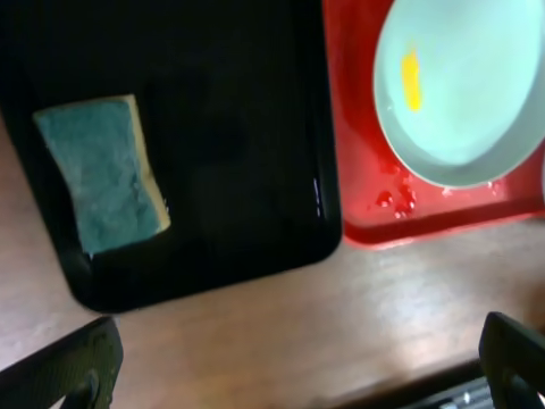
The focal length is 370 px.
**Work out how long the sponge is.**
about 0.089m

**Which lies at a shorter distance from the camera: the sponge or the black tray at (235, 136)?**
the sponge

**What's the range from the camera to the red tray at (353, 136)?**
about 0.298m

